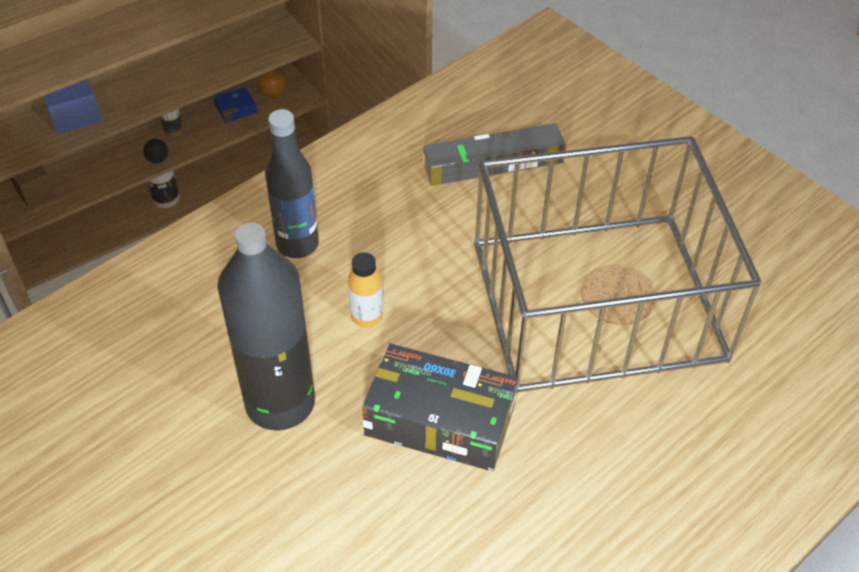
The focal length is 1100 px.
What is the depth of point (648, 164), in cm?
162.4
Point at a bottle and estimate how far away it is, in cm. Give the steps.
Pixel: (267, 332)
Endpoints: (228, 335), (304, 317)
Apparent size = √((304 − 228)² + (335 − 317)²) = 78 px
Real size ≈ 8.4 cm
Depth = focal length × real size / apparent size = 1100 × 8.4 / 78 = 118.5 cm
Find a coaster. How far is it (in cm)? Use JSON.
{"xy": [615, 288], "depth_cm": 147.1}
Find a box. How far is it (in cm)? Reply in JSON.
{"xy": [477, 148], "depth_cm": 158.4}
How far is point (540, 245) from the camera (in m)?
1.523
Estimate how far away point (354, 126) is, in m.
1.669
